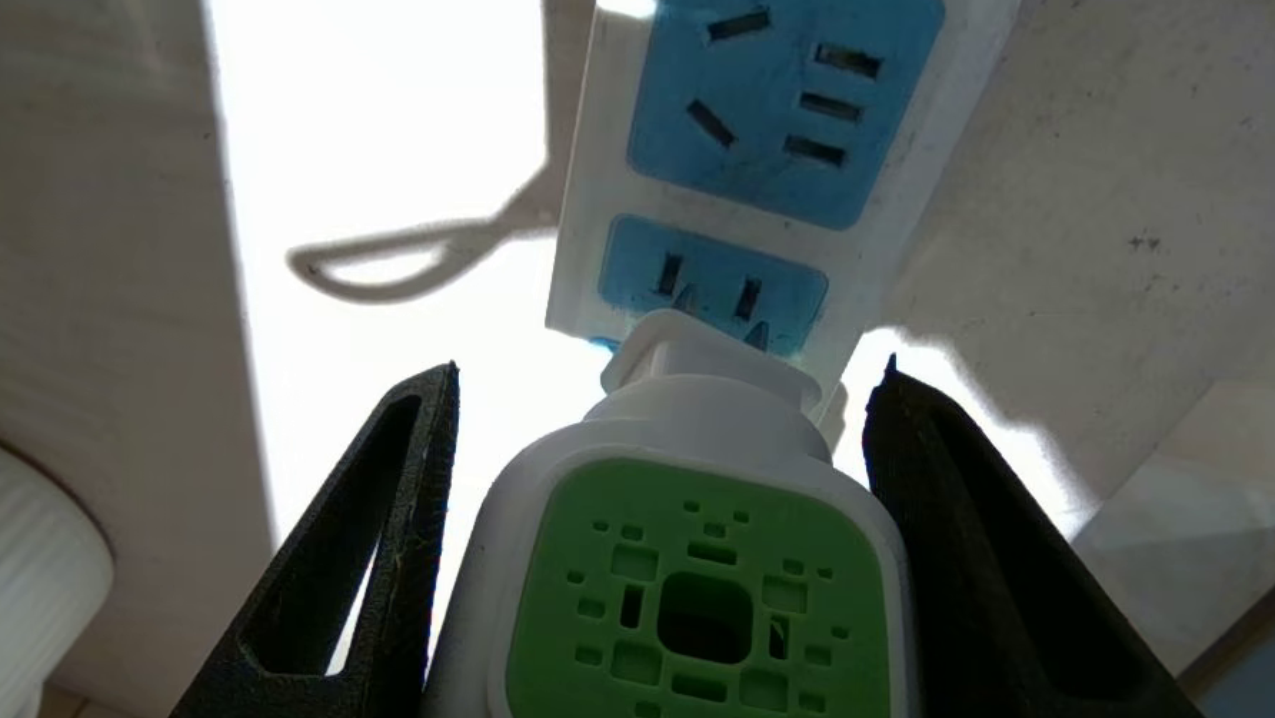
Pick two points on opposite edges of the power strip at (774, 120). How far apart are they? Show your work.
True span ≈ 5.1 cm
Edge pixels: (585, 81), (948, 156)
Apparent span = √((948 − 585)² + (156 − 81)²) = 371 px
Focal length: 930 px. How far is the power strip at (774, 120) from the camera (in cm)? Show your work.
Depth = focal length × true span ÷ apparent span = 930 × 5.1 ÷ 371 = 12.8 cm
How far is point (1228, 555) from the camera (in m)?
1.024
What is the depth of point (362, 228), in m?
0.197
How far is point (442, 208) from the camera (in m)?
0.187
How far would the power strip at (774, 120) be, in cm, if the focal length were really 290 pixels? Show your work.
Depth = focal length × true span ÷ apparent span = 290 × 5.1 ÷ 371 = 4.0 cm
